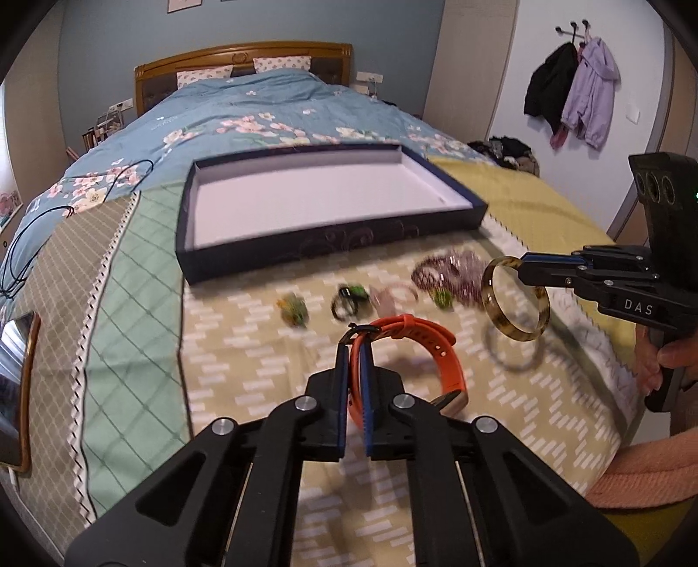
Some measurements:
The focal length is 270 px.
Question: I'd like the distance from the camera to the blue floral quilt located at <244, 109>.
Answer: Roughly 80.3 cm

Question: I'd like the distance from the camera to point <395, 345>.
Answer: Roughly 16.7 cm

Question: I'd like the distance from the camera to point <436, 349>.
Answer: Roughly 14.8 cm

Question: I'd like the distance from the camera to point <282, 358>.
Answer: Roughly 14.9 cm

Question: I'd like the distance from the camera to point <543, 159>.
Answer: Roughly 131.5 cm

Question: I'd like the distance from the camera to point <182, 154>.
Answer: Roughly 47.5 cm

